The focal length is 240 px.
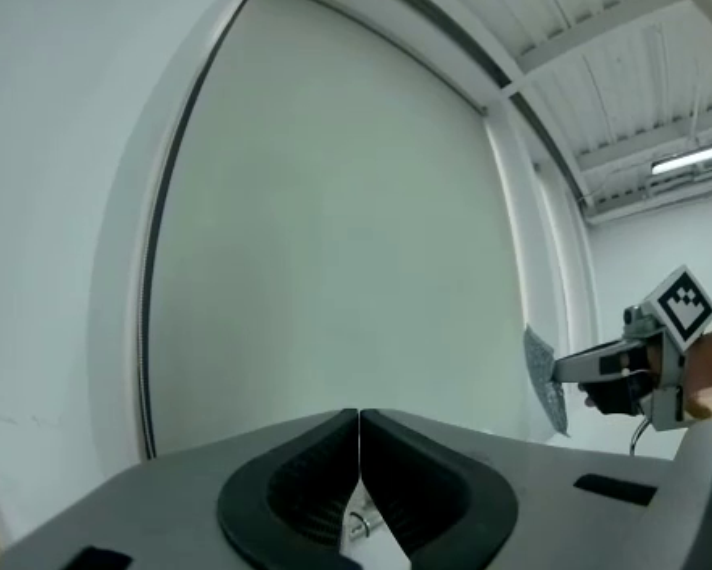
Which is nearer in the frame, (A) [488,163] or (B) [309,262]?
(B) [309,262]

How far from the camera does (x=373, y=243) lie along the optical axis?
2.051ft

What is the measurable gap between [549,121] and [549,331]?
1833mm

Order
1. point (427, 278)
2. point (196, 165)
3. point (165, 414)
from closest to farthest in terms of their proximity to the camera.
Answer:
1. point (165, 414)
2. point (196, 165)
3. point (427, 278)

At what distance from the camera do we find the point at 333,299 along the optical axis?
0.529 m

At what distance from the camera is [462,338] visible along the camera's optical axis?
2.533 feet

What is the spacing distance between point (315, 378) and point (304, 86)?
2.578 ft

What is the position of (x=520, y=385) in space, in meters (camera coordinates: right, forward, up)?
(0.798, 1.003, -0.481)

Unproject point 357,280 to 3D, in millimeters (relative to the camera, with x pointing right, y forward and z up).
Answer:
(4, 575, 12)

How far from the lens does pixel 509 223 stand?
1234 millimetres

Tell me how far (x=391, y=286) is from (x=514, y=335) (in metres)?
0.795

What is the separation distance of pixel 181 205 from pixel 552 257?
160.6cm

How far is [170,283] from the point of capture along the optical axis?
35.7 cm

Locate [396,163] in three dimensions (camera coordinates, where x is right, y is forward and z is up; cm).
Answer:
(13.1, 74.5, 39.5)

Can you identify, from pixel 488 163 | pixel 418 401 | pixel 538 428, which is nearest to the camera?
pixel 418 401

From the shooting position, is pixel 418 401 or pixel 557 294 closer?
pixel 418 401

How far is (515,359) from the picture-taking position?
3.278 feet

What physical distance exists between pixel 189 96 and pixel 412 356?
84.5 centimetres

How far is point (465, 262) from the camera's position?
866 mm

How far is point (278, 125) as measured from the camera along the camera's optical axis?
529 mm

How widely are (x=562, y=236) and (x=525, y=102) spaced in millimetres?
1190

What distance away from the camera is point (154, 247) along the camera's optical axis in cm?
35.0
